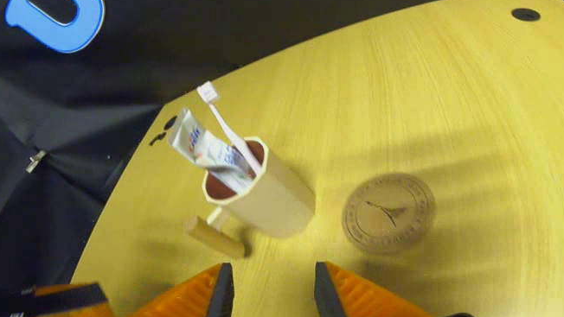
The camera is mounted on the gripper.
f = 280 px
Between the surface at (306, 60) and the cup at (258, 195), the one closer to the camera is the cup at (258, 195).
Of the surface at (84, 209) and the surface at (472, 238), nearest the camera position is the surface at (472, 238).
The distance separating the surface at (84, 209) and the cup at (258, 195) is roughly 1078 millimeters.
